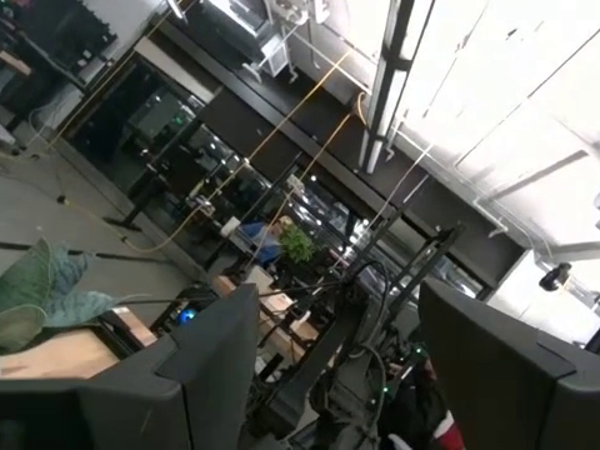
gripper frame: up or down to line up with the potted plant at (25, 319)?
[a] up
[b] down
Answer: b
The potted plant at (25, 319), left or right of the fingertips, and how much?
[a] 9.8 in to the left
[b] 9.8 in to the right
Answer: a
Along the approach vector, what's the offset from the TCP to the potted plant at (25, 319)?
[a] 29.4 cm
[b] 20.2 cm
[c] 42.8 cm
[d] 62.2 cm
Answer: b
